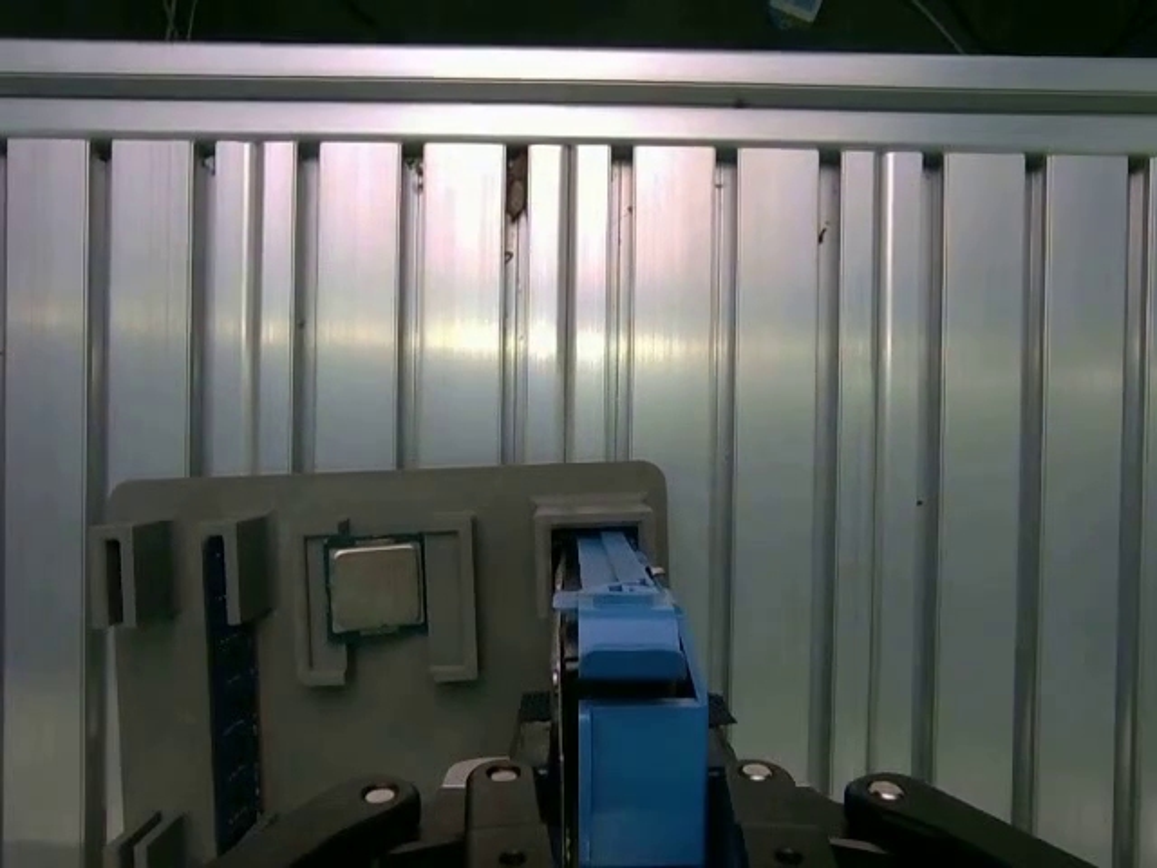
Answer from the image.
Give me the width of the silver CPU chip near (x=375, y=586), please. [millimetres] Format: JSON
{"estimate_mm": 31}
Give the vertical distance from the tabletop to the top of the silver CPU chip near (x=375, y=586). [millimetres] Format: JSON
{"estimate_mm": 21}
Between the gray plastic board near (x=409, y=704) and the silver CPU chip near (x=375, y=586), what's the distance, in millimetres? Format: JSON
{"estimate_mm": 48}
